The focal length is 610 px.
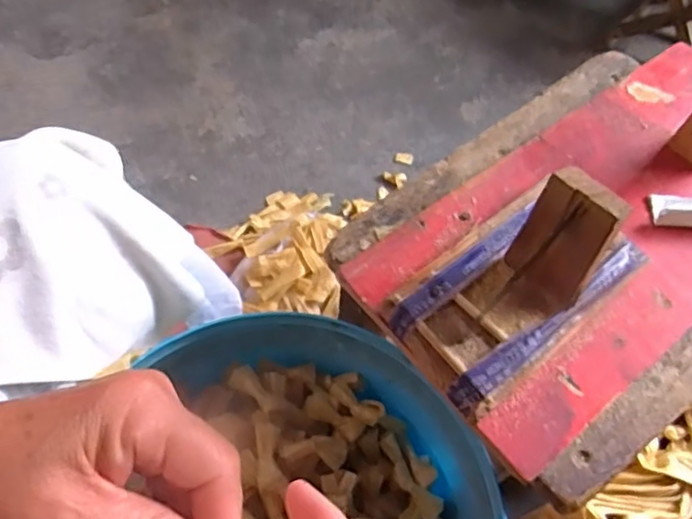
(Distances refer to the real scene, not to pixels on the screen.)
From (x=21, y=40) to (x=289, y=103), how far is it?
0.50 m

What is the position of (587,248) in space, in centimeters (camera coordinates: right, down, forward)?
(13.3, -0.6, 33.9)

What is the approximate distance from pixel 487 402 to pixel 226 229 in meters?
0.65

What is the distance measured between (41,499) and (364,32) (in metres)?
1.11

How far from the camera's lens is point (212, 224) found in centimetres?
92.0

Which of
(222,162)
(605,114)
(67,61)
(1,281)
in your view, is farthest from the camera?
(67,61)

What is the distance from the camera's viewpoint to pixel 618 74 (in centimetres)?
52.0

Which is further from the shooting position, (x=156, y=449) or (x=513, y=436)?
(x=513, y=436)

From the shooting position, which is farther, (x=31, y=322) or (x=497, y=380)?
(x=31, y=322)

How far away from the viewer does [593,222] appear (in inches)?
12.92

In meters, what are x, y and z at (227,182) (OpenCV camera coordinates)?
(-0.185, -0.120, 0.961)

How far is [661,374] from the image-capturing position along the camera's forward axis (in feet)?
1.26

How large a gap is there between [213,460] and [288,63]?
1.00 metres

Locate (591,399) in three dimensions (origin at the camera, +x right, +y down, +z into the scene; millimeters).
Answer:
(144, 83, 361)

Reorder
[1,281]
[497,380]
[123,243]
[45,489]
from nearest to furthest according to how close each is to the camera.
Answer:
[45,489] < [497,380] < [1,281] < [123,243]

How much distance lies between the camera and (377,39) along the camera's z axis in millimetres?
1161

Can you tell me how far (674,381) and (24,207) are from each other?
420 millimetres

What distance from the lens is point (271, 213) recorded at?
0.93 m

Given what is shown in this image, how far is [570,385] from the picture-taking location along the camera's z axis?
1.195 feet

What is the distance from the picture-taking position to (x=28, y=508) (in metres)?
0.19

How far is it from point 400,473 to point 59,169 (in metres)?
0.35

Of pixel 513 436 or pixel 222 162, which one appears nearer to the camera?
pixel 513 436

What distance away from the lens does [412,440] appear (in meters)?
0.52
